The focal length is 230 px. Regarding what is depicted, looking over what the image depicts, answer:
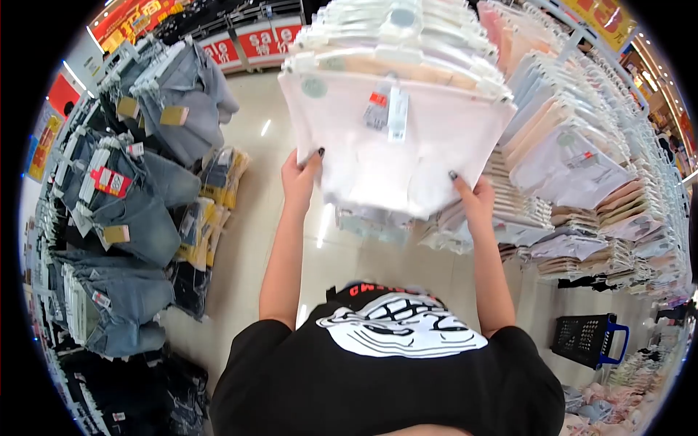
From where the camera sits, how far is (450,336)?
0.800ft

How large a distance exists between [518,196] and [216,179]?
1.661 m

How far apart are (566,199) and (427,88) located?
18.41 inches

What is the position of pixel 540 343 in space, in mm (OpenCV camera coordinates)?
(1468, 914, 1260)

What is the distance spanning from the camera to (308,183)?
353 mm

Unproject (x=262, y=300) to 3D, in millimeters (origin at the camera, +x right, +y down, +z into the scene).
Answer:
(-173, 115, 345)

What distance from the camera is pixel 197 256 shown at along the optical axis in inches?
45.56

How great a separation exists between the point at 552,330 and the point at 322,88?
2.167m

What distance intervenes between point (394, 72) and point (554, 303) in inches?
79.35

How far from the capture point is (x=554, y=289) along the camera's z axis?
1288mm

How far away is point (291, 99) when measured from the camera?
0.251 meters

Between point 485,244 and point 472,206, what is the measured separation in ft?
0.224

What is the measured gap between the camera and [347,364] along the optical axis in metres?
0.207

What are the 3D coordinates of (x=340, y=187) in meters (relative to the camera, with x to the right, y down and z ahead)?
(-0.039, -0.079, 0.380)

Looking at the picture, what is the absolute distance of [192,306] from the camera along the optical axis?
118.5cm

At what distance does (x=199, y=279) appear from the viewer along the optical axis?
48.42 inches

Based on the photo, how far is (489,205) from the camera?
32.6cm
